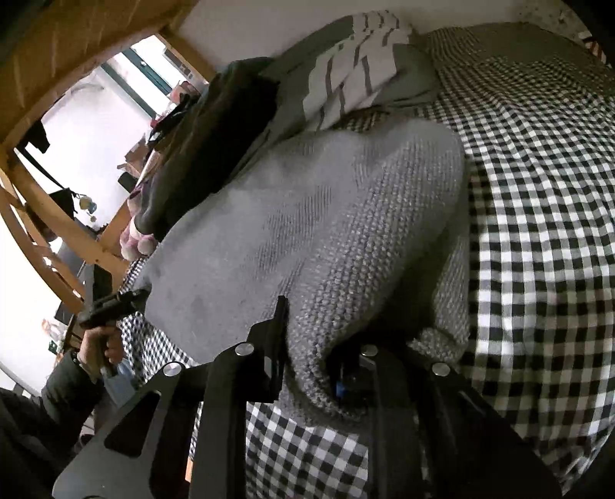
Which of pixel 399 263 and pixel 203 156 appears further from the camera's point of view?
pixel 203 156

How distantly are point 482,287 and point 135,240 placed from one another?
3.148 ft

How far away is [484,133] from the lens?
171 mm

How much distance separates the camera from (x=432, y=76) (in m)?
0.262

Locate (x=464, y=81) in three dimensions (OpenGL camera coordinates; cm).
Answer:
(25.5, 27.7, -24.8)

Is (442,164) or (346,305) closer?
(346,305)

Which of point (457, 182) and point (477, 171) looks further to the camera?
point (477, 171)

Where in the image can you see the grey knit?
(327, 215)

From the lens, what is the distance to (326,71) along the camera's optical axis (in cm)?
31.7

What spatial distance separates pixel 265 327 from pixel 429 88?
378mm

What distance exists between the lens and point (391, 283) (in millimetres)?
95

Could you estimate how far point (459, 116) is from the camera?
0.688ft

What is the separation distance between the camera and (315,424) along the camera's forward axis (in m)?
0.077

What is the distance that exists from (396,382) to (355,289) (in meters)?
0.039

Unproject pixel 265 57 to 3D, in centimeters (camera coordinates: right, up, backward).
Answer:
(-20.5, 93.3, -85.4)

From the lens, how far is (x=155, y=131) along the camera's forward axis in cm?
107.6

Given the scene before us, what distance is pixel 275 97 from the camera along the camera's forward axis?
420mm

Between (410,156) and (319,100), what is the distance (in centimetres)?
31.3
